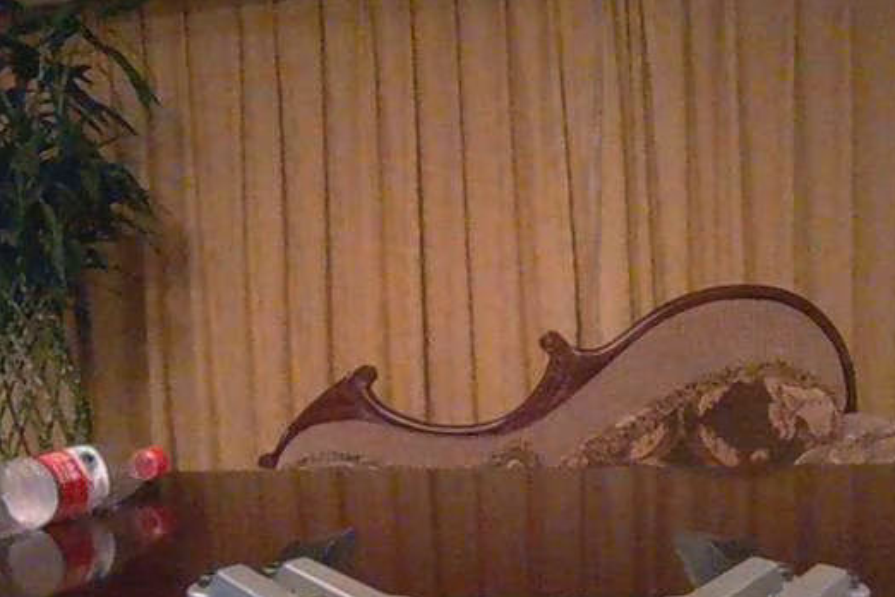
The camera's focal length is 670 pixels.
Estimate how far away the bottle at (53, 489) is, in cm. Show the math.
Actual size ~ 5.8 cm
Edge pixels: (44, 454), (62, 519)
Apparent size = sqrt((62 - 44)**2 + (519 - 454)**2) = 67 px
Depth = focal length * actual size / apparent size = 670 * 5.8 / 67 = 58.0 cm
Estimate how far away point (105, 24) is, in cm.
255.6
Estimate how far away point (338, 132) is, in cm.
249.8
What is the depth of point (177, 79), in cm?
257.8
